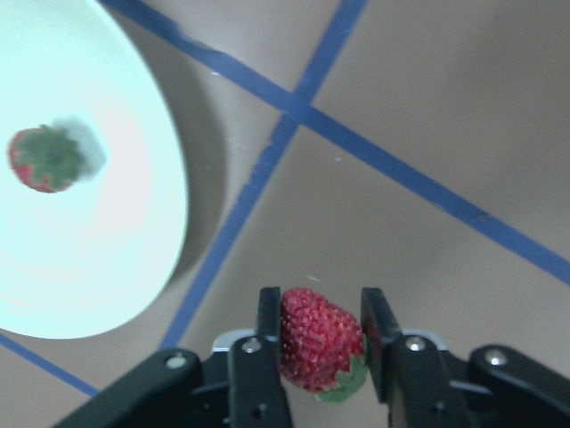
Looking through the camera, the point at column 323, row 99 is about 19.0 centimeters away.
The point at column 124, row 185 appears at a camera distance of 21.3 centimeters.
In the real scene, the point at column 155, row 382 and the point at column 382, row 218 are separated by 13.7 centimeters, point to point.
